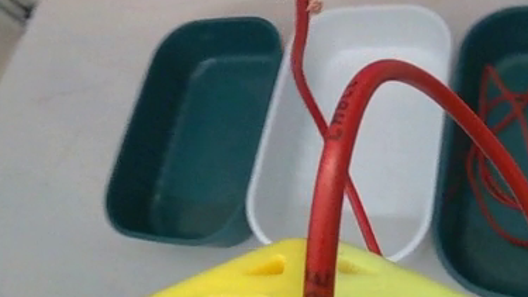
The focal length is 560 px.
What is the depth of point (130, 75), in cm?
72.0
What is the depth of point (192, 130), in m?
0.633
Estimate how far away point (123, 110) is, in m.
0.693
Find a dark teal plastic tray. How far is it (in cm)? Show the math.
Position in the image: (176, 189)
Edge pixels: (173, 242), (212, 20)
Size in the image = √((212 - 173)² + (242 - 20)²) = 225 px
Physical size ≈ 24.5 cm
Distance from the camera = focal length · physical size / size in the image = 560 · 24.5 / 225 = 61.0 cm
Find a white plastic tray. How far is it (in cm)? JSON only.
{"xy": [399, 140], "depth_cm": 53.0}
